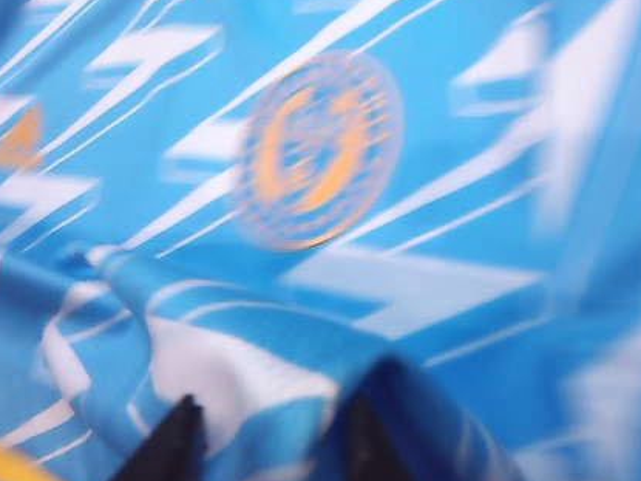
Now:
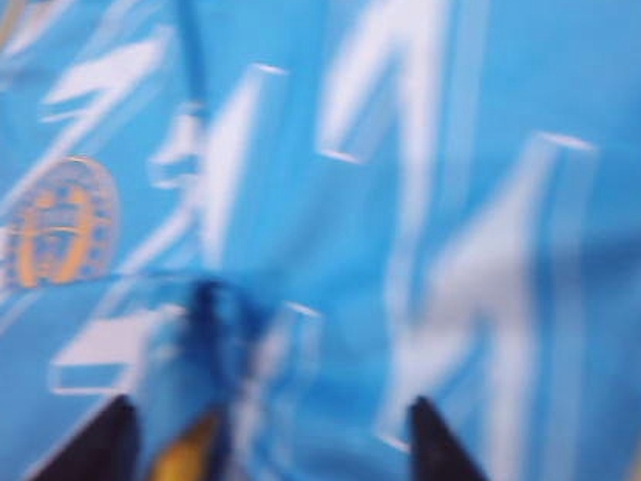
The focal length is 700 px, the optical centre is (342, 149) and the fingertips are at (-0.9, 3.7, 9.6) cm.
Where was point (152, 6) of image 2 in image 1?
out of view
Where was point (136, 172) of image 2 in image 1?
[436, 87]
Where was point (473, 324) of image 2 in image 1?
out of view
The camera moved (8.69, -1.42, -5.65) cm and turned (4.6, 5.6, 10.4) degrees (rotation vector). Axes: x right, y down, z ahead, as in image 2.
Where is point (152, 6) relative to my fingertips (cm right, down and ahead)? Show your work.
Match in image 1: out of view, so can't triangulate
Depth ≈ 30.4 cm
Right of the camera = (x − centre x) × depth ÷ focal length = (152 − 342) × 30.4 ÷ 700 = -8.3 cm
Down from the camera = (y − centre y) × depth ÷ focal length = (6 − 149) × 30.4 ÷ 700 = -6.2 cm
From the fingertips = (right, down, depth) − fingertips = (-8.3, -6.2, 30.4) − (-0.9, 3.7, 9.6) = (-7.4, -9.9, 20.8) cm
Between the fingers? no
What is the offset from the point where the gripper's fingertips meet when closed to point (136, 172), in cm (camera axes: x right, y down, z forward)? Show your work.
Match in image 1: (436, 87)
Lens distortion: small
Without the rotation = (436, 87) rotated by (-4.6, -5.6, -10.4) degrees = (360, 134)
Disparity in x = 360 − 136 = 224 px
Pixels from centre = 360 − 342 = 18 px
Depth = (focal length × move right − pixels from centre × move ahead) ÷ disparity = (700 × 8.69 − 18 × (-5.65)) ÷ 224 = (6083 − (-101.7)) ÷ 224 = 6184.7 ÷ 224 = 27.6 cm
Right of the camera = (x − centre x) × depth ÷ focal length = (136 − 342) × 27.6 ÷ 700 = -8.1 cm
Down from the camera = (y − centre y) × depth ÷ focal length = (172 − 149) × 27.6 ÷ 700 = 0.9 cm
From the fingertips = (right, down, depth) − fingertips = (-8.1, 0.9, 27.6) − (-0.9, 3.7, 9.6) = (-7.2, -2.8, 18.0) cm
Between the fingers? no
